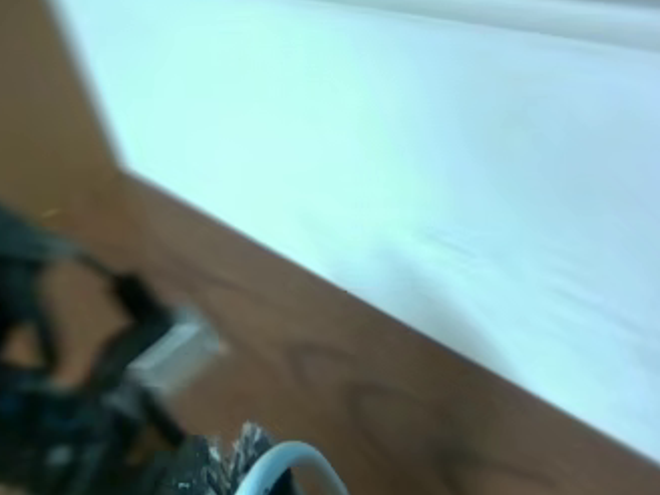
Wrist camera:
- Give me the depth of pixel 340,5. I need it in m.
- 0.538 metres
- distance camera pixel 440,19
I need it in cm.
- 48.3 centimetres
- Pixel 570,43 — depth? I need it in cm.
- 43.0 centimetres
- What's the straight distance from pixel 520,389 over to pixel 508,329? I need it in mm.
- 74 millimetres
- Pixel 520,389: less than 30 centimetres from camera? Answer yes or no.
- No
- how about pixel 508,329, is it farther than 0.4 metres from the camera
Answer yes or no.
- Yes
